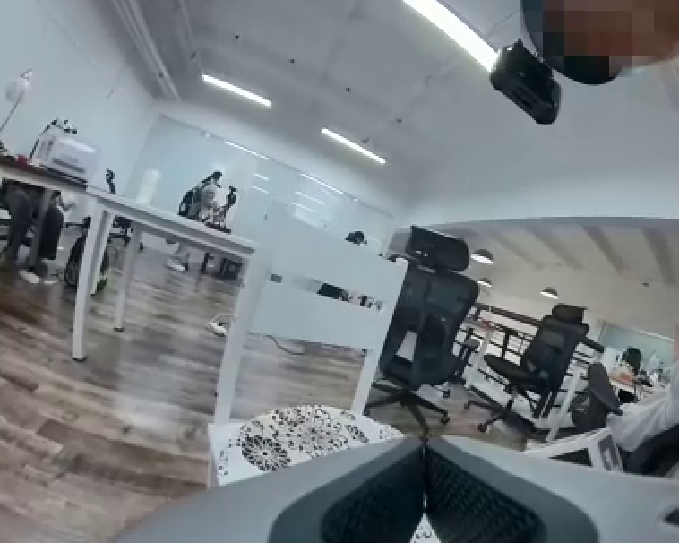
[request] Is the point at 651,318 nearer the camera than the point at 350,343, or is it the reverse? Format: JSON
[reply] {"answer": "point at 350,343"}
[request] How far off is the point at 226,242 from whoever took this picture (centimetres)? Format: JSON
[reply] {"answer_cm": 128}
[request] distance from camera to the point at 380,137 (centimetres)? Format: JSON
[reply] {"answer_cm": 557}
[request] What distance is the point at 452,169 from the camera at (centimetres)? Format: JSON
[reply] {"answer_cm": 490}
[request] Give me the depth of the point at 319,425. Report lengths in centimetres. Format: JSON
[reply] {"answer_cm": 54}
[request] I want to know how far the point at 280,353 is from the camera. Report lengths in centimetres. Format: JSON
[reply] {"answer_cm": 221}
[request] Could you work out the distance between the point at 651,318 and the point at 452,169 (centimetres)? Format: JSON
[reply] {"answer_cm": 554}
